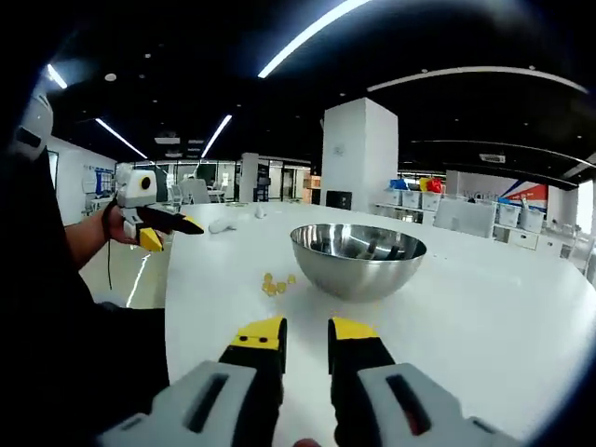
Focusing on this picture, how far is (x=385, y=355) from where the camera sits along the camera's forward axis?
0.209 feet

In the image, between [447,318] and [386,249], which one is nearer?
[447,318]

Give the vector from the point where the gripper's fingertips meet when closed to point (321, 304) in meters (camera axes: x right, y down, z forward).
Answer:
(0.009, 0.057, 0.134)

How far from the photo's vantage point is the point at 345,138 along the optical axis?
3158mm

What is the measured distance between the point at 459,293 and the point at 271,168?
661.6 centimetres

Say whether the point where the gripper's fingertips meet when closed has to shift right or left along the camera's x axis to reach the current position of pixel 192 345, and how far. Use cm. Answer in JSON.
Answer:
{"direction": "left", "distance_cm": 13.3}

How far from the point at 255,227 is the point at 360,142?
2769mm

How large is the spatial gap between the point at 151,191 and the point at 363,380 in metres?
0.40

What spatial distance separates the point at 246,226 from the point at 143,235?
549mm

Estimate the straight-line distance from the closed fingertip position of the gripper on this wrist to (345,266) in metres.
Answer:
0.08

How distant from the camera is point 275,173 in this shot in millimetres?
6387

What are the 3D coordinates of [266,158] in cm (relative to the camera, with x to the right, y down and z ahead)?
(-140.2, -228.6, 647.1)

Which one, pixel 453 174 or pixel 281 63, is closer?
pixel 281 63

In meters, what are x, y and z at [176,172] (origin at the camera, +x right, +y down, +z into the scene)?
(-4.670, -1.851, 5.724)

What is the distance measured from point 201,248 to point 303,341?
393 millimetres

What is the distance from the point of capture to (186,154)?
5.77m

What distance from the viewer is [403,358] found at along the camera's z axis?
14.8 centimetres

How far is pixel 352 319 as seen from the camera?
226 mm

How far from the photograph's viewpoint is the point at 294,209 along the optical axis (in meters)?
1.36

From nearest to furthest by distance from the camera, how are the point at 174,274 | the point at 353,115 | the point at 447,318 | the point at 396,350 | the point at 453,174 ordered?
the point at 396,350 → the point at 447,318 → the point at 174,274 → the point at 353,115 → the point at 453,174

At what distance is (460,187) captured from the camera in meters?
5.99

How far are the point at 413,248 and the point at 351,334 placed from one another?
0.24 m

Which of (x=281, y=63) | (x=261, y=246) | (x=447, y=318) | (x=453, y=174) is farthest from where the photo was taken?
(x=453, y=174)

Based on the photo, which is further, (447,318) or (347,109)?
(347,109)

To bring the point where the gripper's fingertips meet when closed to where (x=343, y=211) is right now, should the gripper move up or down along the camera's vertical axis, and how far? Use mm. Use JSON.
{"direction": "up", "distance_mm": 146}

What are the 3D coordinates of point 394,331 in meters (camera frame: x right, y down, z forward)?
(0.105, 0.130, 0.194)

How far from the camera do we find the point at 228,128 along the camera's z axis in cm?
469.2
